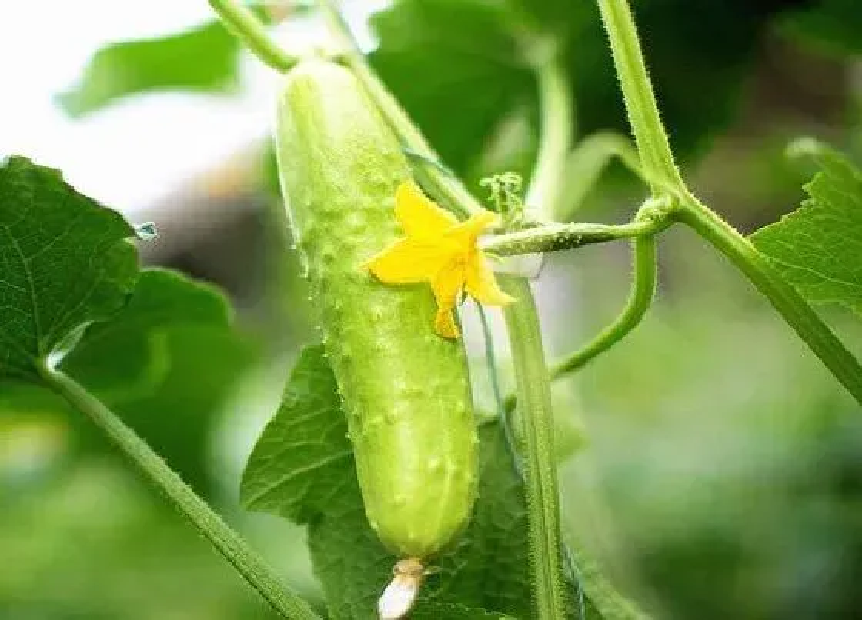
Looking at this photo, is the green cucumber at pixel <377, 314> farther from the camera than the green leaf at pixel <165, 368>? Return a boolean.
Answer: false
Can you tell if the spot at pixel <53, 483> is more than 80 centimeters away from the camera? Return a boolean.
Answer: true
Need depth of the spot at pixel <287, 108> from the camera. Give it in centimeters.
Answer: 60.0 centimeters
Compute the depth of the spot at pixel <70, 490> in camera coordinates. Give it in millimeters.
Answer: 1116 millimeters
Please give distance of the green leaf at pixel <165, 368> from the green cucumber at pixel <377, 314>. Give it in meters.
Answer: 0.243 meters
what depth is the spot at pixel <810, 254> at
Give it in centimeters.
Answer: 58.7 centimeters
